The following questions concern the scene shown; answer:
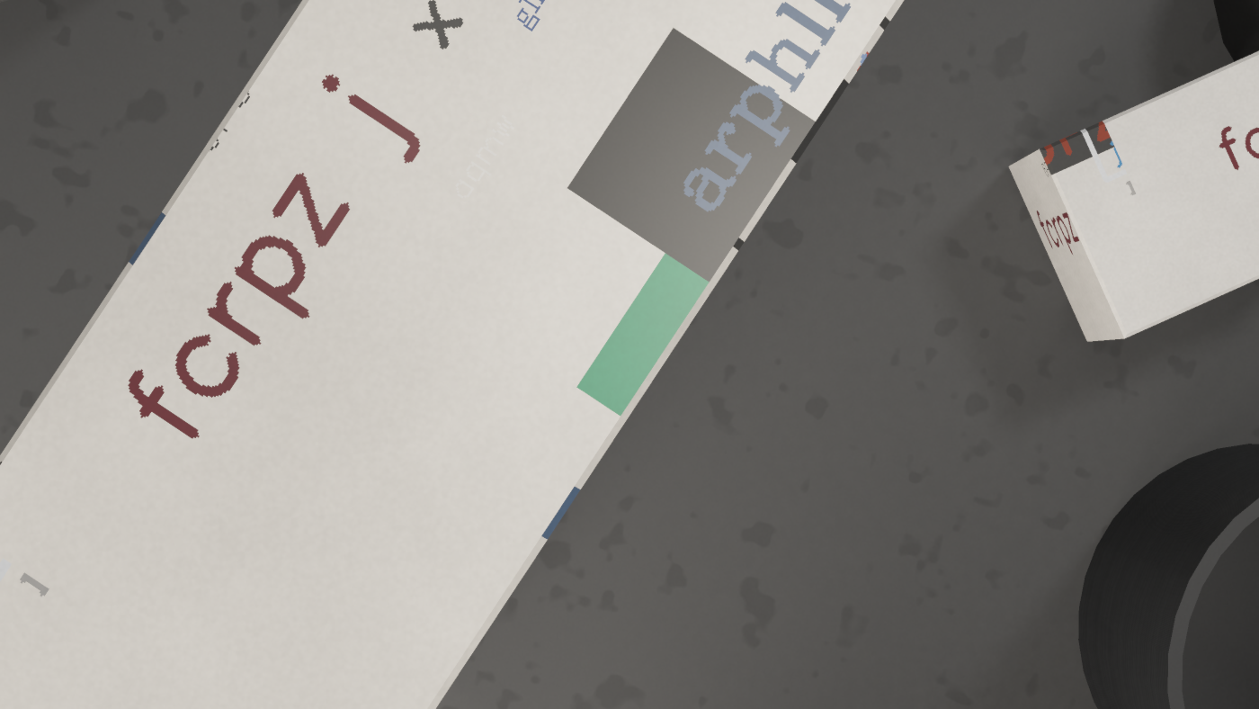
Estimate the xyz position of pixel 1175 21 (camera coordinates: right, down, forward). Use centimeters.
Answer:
(13.6, -8.3, 52.8)

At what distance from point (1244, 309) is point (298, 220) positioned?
346mm

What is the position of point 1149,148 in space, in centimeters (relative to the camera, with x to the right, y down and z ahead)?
(11.9, -4.7, 48.6)

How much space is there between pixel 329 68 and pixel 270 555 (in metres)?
0.055

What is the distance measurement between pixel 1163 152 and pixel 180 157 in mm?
238

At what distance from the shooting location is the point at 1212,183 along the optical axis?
48.6cm

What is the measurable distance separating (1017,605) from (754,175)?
1.018 feet

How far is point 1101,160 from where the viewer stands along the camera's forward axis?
0.486 meters

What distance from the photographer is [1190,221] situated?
48.6 centimetres

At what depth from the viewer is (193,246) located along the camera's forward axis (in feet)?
0.784

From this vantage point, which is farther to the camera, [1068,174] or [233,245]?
[1068,174]

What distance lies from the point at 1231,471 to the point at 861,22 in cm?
27.4

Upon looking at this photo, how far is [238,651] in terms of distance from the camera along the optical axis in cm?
23.9

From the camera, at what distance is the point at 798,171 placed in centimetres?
52.8

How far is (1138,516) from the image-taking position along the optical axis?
507 millimetres

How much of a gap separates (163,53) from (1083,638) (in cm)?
27.0

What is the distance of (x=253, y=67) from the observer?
52.9 cm

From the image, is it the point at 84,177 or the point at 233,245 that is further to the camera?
the point at 84,177

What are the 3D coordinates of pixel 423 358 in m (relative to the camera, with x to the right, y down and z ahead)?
(-0.023, 0.000, 0.239)

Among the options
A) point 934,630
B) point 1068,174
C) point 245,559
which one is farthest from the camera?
point 934,630

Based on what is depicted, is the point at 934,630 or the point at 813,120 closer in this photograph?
the point at 813,120

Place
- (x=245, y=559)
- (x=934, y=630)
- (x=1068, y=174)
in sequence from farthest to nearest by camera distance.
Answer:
(x=934, y=630), (x=1068, y=174), (x=245, y=559)

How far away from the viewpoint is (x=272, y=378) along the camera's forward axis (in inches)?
9.41
